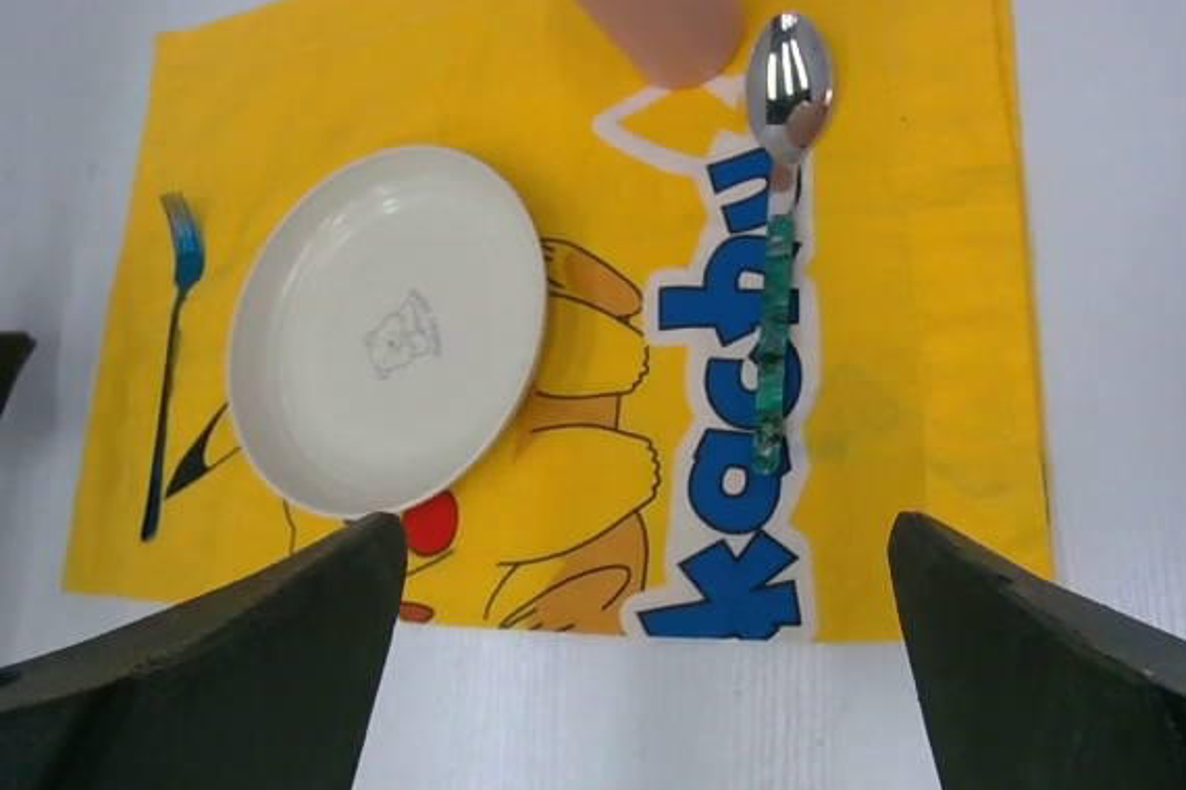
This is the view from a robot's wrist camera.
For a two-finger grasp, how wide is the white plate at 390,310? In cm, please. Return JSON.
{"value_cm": 19.7}
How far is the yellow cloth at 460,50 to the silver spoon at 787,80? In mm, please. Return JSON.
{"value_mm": 208}
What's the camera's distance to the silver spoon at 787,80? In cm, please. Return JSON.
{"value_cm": 36.7}
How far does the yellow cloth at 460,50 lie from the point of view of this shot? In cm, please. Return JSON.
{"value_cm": 46.6}
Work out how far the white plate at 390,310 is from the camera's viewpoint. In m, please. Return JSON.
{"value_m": 0.442}
